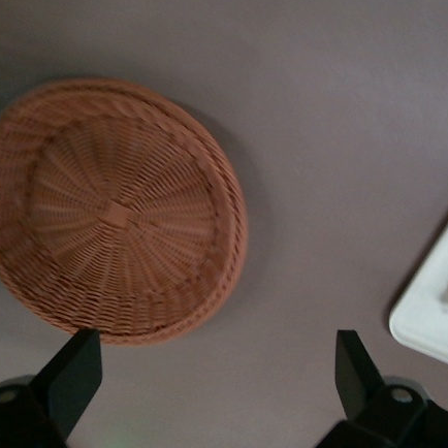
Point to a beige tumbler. can't see any beige tumbler
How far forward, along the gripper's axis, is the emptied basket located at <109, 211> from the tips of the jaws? 0.293 meters
